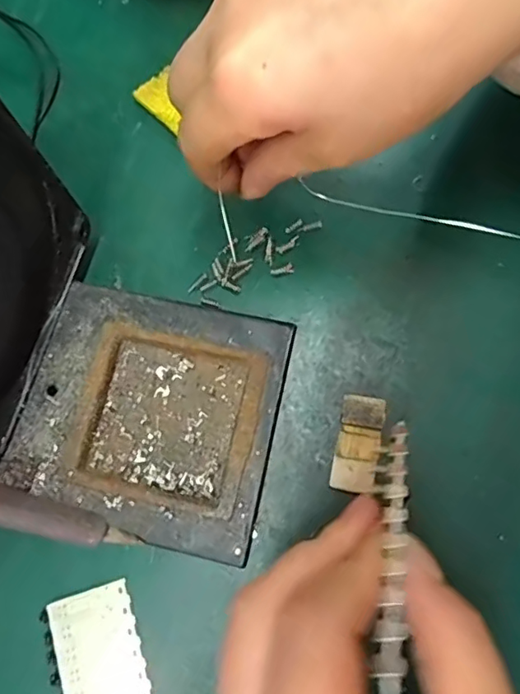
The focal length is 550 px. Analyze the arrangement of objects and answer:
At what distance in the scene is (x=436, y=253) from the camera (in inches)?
9.79

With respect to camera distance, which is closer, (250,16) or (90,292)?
(250,16)

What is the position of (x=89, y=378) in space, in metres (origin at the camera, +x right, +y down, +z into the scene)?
(-0.074, 0.013, 0.236)

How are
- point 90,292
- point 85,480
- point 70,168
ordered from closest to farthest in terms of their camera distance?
1. point 85,480
2. point 90,292
3. point 70,168

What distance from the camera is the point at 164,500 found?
21.9 centimetres

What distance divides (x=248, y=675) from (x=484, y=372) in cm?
16.0

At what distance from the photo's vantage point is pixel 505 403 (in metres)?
0.23

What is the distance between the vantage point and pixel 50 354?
23.9 centimetres

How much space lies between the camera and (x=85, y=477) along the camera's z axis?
0.738 ft

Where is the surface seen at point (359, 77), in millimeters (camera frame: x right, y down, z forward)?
(29, -78, 158)

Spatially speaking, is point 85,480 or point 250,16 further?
point 85,480

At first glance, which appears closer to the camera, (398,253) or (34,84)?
(398,253)

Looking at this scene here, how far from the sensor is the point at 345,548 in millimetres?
151

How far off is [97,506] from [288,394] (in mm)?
91

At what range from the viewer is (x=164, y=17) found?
29.5 cm

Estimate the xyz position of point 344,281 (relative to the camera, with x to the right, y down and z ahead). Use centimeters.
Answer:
(3.9, -3.0, 25.0)

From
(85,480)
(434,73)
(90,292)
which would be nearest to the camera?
(434,73)

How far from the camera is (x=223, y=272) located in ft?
0.83

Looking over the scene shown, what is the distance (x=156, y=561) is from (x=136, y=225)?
0.505ft

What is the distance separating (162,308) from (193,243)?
0.04 m

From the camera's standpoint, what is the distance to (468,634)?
13.7 cm

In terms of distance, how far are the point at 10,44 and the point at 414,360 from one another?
0.894ft

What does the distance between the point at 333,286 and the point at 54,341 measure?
0.417 ft
